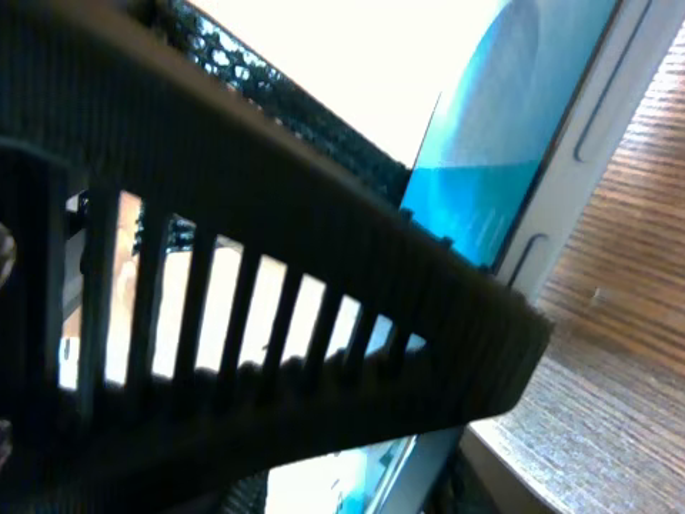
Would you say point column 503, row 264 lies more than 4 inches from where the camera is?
No
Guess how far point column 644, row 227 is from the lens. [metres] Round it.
0.12 metres
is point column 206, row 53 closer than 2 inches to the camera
No
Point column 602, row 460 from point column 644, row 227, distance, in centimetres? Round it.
7 centimetres
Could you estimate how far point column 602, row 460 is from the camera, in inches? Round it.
5 inches
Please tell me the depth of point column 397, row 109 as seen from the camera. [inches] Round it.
8 inches
